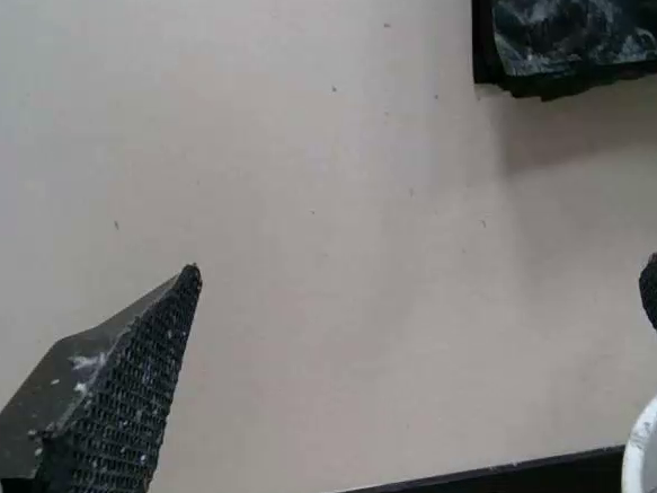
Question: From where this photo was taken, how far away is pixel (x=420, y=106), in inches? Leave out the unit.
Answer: 22.4

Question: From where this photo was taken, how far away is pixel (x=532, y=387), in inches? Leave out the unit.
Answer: 24.7

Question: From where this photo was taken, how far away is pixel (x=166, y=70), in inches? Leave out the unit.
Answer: 23.1

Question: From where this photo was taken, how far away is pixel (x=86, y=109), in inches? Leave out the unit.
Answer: 23.8

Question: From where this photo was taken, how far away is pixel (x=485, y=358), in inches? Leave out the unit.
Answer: 24.6

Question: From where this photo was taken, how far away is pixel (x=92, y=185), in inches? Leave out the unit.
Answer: 24.6

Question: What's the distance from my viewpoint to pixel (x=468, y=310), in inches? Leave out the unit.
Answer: 24.2

